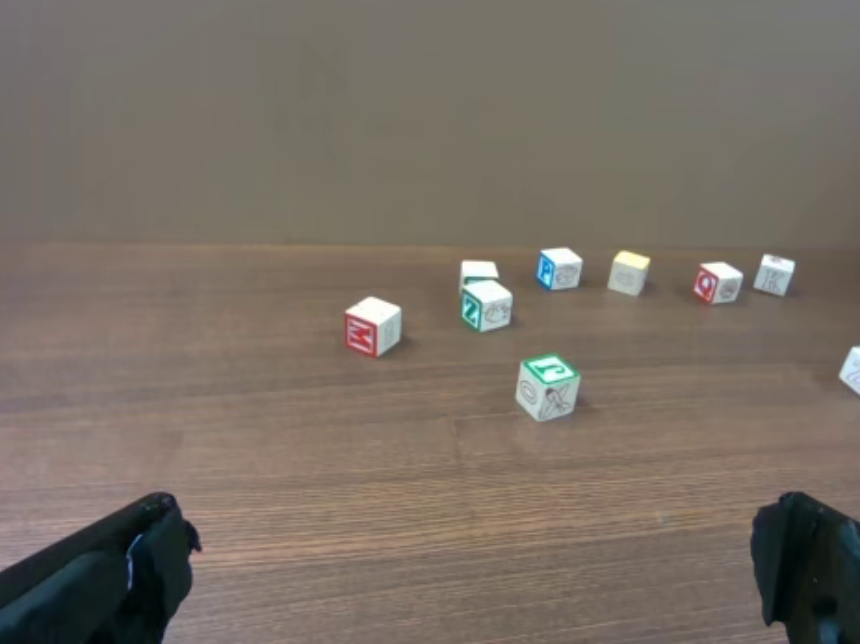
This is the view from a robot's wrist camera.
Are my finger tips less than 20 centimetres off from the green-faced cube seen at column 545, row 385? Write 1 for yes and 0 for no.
0

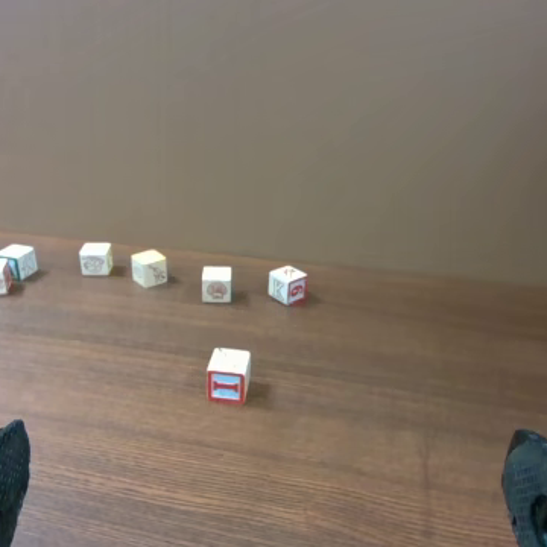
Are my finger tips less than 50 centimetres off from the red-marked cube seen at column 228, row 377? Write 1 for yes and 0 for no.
1

